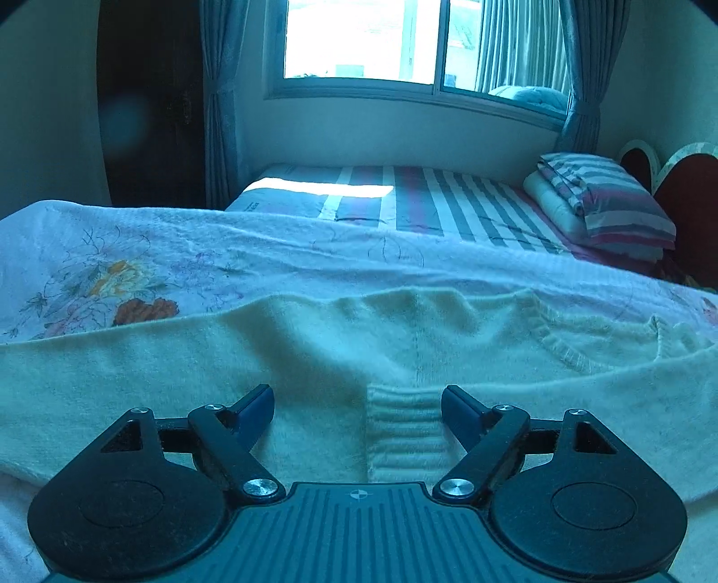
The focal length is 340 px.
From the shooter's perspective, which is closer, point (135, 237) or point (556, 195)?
point (135, 237)

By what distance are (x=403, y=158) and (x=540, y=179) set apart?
0.73m

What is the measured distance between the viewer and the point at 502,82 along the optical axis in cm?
239.0

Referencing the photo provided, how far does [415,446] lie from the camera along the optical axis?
5.38 inches

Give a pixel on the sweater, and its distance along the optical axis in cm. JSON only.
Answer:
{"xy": [314, 359], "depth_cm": 17.5}

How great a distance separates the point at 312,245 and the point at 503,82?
326.3 centimetres

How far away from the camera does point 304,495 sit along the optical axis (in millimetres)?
61

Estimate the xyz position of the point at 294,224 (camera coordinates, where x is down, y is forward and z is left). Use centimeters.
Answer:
(-8.4, 31.4, 6.2)

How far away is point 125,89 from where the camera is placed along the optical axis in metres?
1.36

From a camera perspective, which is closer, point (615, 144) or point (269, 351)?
point (269, 351)

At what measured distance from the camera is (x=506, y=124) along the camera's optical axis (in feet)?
4.86

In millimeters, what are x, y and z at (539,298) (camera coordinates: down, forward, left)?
(-10, 240, -144)

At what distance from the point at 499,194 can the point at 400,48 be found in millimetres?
965

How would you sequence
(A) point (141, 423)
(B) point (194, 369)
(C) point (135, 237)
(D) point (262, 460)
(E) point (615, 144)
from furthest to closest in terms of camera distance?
(E) point (615, 144) > (C) point (135, 237) > (B) point (194, 369) > (D) point (262, 460) > (A) point (141, 423)

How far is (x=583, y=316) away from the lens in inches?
8.89

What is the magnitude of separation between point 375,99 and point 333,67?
340 millimetres

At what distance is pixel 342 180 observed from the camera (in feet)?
4.76

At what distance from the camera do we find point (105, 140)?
1.55 metres
